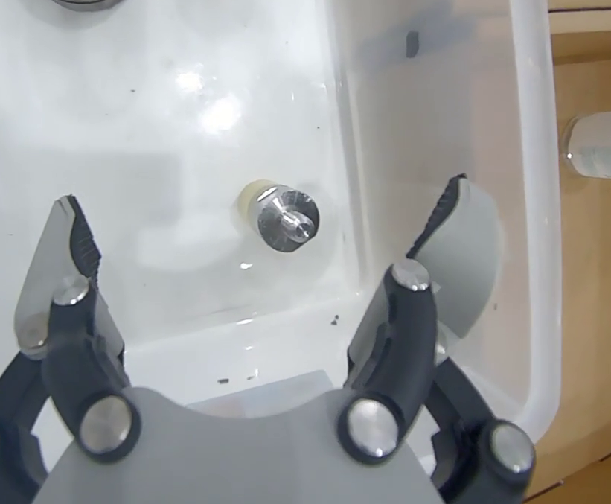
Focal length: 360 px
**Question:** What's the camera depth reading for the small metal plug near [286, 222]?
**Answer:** ~136 millimetres

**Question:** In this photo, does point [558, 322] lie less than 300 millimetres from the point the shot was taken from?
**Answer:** yes

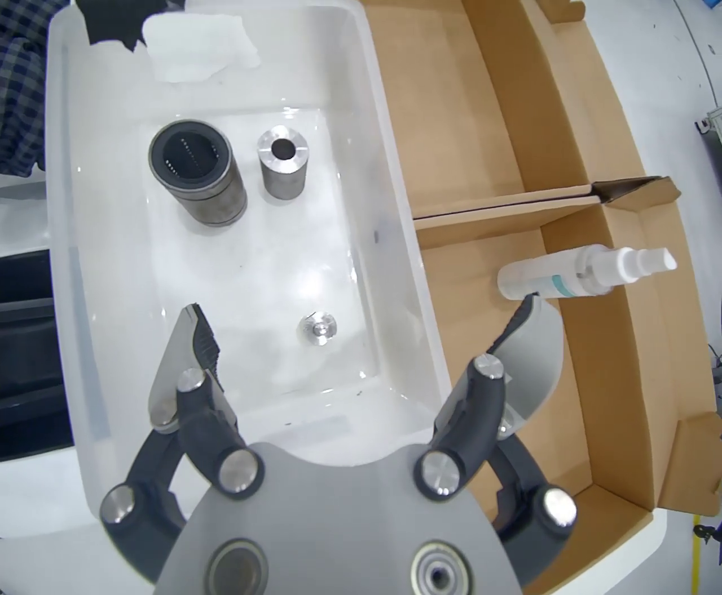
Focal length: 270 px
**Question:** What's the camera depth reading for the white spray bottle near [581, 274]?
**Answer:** ~195 millimetres

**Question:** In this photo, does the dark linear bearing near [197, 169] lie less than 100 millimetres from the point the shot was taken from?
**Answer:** no

